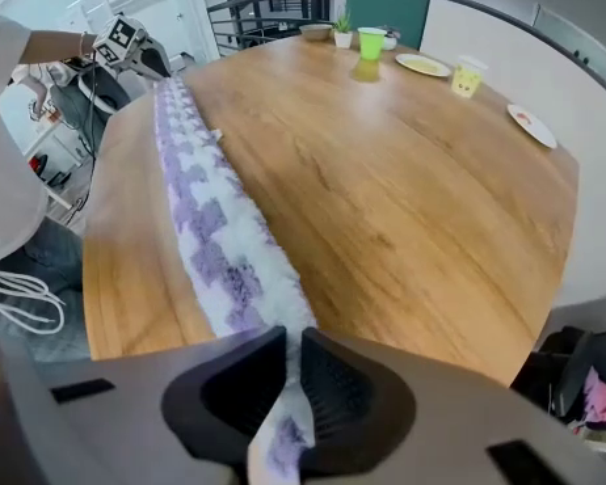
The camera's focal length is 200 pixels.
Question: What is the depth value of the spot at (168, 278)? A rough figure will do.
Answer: 190 millimetres

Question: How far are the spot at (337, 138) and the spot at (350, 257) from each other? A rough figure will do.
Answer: 175 millimetres

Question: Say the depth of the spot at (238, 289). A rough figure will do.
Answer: 139 millimetres

